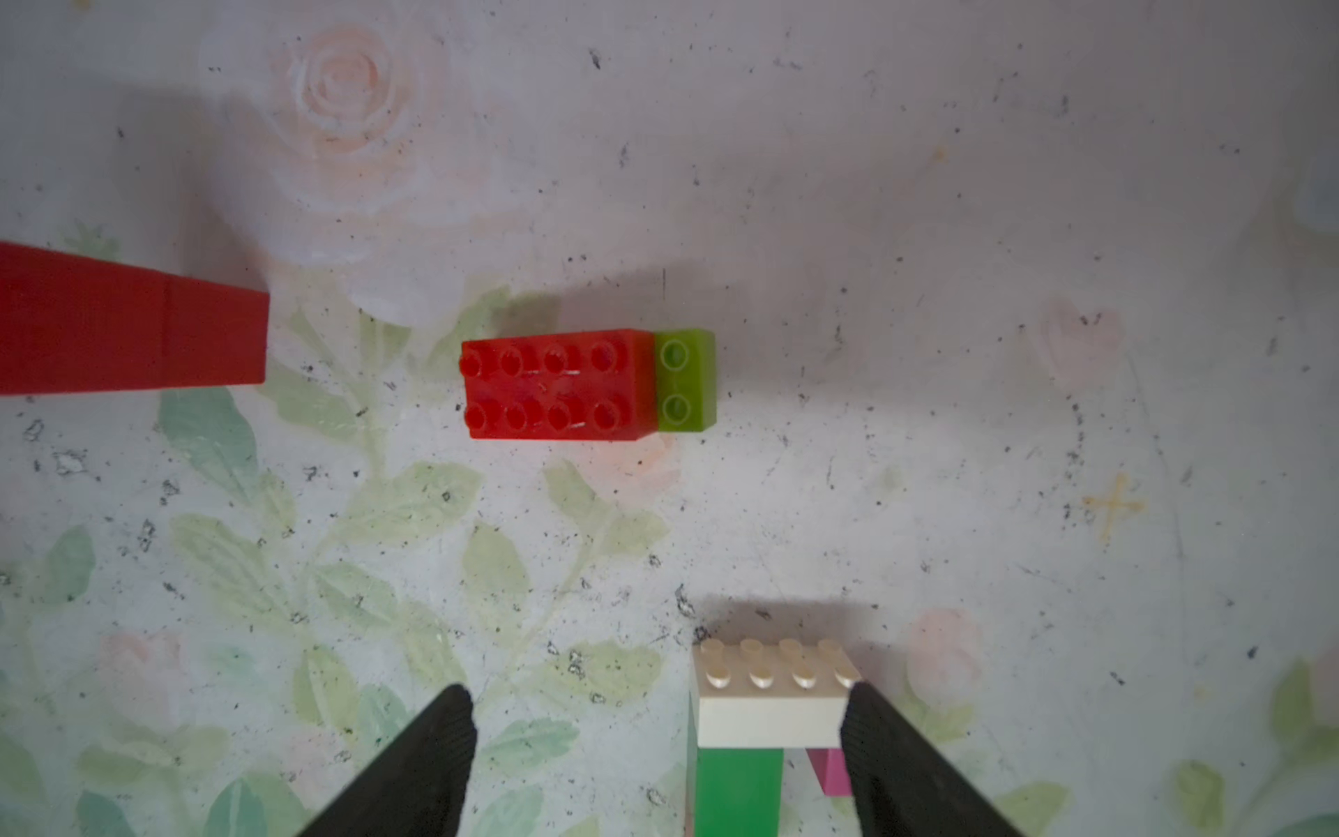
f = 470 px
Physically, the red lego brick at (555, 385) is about 67 mm in length.
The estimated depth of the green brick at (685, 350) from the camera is 150 mm.
